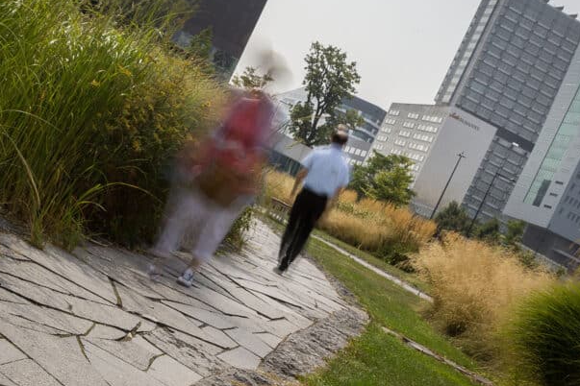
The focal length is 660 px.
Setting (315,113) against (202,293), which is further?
(315,113)

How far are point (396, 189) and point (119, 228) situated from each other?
41788 mm

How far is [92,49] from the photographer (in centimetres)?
435

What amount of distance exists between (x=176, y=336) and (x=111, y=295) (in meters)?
0.45

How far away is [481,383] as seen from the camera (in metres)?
7.28

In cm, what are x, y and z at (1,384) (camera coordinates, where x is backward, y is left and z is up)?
(-215, 92, -61)

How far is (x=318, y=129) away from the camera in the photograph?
4835cm

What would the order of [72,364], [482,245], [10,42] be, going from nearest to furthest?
[72,364], [10,42], [482,245]

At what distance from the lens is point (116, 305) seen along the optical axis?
145 inches

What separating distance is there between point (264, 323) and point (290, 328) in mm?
335

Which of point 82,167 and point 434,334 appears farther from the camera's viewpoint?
point 434,334

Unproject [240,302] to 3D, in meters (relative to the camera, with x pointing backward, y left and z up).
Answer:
(-5.41, 0.40, -0.89)

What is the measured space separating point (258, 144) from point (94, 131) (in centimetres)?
116

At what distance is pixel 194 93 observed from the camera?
578 centimetres

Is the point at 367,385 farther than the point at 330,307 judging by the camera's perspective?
No

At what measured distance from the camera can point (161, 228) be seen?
5.59 m

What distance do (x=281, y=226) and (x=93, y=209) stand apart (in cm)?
921

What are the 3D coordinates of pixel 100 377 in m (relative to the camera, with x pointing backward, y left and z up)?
(-2.62, 0.74, -0.72)

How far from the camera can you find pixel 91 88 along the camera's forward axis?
4366 mm

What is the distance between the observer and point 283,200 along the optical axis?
51.4 feet

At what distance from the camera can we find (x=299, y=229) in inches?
289

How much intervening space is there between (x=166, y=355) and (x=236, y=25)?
6205 cm

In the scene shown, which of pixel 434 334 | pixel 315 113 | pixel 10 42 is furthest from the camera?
pixel 315 113
